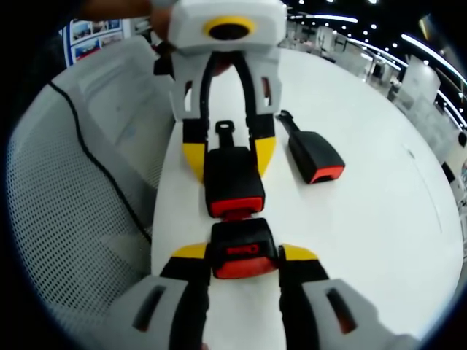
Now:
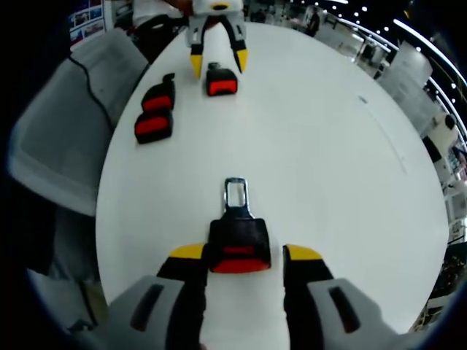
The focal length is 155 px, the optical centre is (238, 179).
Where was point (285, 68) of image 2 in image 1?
[352, 122]
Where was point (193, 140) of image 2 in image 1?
hidden
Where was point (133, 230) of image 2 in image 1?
out of view
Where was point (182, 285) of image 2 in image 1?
on the gripper
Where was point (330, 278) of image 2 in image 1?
on the gripper
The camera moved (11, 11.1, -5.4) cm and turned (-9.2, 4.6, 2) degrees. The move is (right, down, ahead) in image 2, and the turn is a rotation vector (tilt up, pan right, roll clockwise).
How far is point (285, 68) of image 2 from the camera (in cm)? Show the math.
In image 1: (352, 122)
Lens distortion: too large to triangulate
Estimated depth ≈ 31.6 cm
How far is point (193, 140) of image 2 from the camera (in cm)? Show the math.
In image 1: hidden, so can't triangulate
Estimated depth ≈ 18.4 cm
